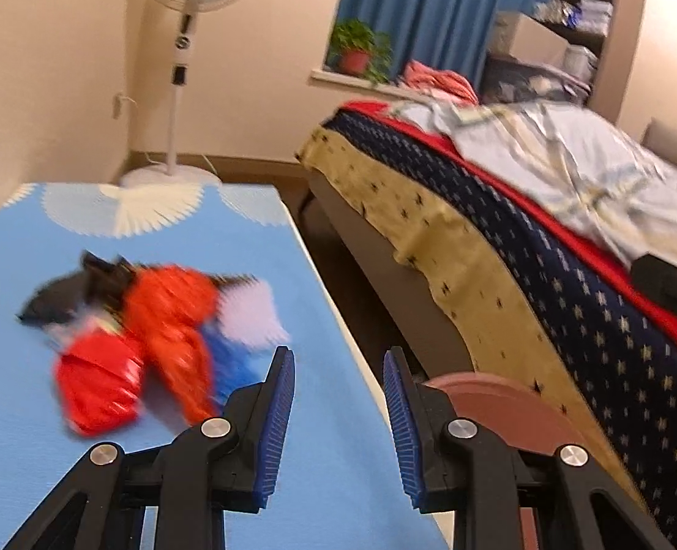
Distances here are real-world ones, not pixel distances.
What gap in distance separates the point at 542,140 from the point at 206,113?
1258 millimetres

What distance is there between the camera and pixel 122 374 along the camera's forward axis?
0.22m

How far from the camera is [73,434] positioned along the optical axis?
0.20m

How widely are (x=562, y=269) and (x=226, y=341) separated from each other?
357mm

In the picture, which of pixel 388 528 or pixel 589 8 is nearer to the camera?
pixel 388 528

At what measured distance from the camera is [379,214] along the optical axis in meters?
0.79

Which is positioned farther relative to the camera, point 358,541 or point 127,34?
point 127,34

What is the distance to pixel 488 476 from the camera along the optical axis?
0.203ft

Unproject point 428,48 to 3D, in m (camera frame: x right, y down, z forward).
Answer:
(0.569, -1.426, 2.024)

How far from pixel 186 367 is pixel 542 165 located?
606 mm

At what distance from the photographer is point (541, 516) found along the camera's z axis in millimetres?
62

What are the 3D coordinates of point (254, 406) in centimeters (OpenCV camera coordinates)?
(-2.1, 3.3, 8.9)

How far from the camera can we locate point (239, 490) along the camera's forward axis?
0.214ft

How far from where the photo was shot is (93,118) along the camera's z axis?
0.81m

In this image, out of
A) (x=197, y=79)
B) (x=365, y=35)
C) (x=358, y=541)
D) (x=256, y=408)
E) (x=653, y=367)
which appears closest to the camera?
(x=256, y=408)

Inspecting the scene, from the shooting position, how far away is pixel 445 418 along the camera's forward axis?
85mm

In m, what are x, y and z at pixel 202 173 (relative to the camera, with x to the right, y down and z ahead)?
(-0.535, -0.397, 1.376)

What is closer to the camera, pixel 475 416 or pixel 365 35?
pixel 475 416

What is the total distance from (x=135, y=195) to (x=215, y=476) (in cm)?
53.3

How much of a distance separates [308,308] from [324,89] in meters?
1.38

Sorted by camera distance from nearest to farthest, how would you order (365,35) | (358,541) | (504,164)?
(358,541) → (504,164) → (365,35)

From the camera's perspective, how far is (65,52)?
0.50 meters

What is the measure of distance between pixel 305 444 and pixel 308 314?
0.14m
